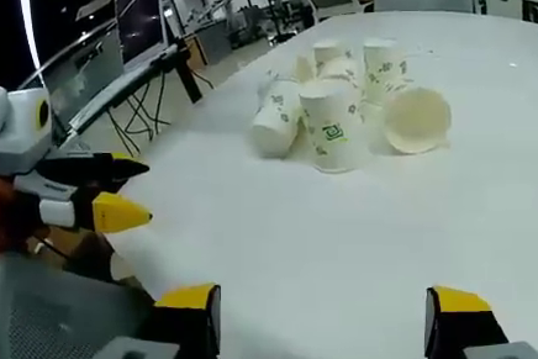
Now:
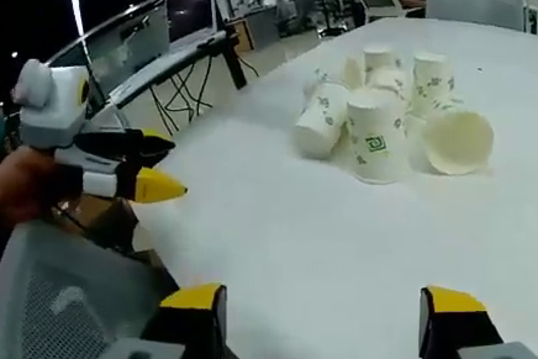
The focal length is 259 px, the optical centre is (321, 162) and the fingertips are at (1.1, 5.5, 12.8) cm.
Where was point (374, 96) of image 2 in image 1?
[325, 85]
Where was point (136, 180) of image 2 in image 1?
[92, 207]
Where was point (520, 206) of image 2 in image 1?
[486, 175]
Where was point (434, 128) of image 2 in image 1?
[391, 112]
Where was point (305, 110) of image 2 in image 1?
[260, 109]
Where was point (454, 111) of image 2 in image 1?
[406, 90]
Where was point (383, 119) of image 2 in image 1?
[336, 106]
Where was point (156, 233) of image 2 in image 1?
[133, 259]
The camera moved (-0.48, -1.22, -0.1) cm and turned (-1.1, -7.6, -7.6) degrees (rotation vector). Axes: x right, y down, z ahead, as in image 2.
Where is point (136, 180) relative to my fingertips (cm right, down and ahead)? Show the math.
Same point in image 1: (92, 207)
Lens distortion: too large to triangulate
Estimated depth ≈ 17.9 cm
Right of the camera ≈ -15.7 cm
Down from the camera ≈ 1.5 cm
From the fingertips = (right, down, depth) - fingertips = (-15.7, 1.5, 17.9) - (1.1, 5.5, 12.8) = (-16.8, -4.0, 5.1) cm
Between the fingers? no
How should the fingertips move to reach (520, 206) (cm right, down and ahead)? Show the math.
Same point in image 1: (486, 175)
Lens distortion: too large to triangulate
Estimated depth ≈ 19.5 cm
Right of the camera ≈ 19.3 cm
Down from the camera ≈ 4.3 cm
From the fingertips = (right, down, depth) - fingertips = (19.3, 4.3, 19.5) - (1.1, 5.5, 12.8) = (18.2, -1.2, 6.7) cm
Between the fingers? no
